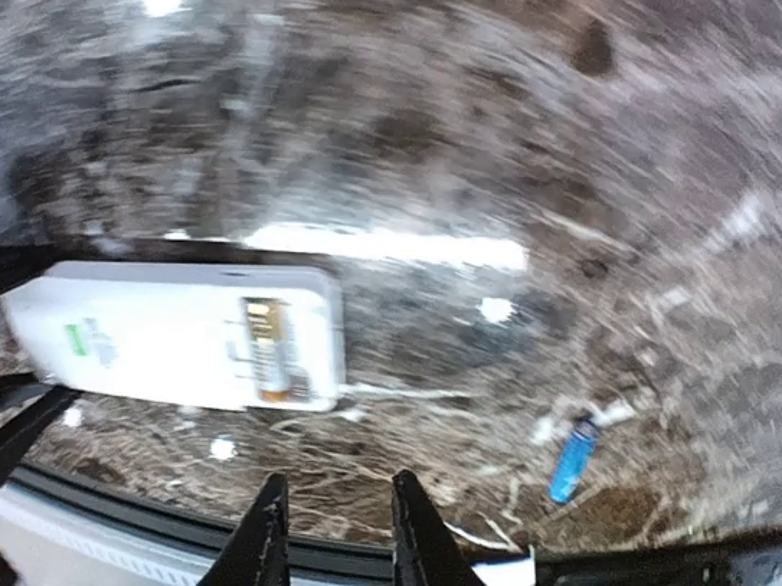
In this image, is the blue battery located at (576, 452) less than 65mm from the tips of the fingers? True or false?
False.
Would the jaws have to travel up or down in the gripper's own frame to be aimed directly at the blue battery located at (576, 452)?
Down.
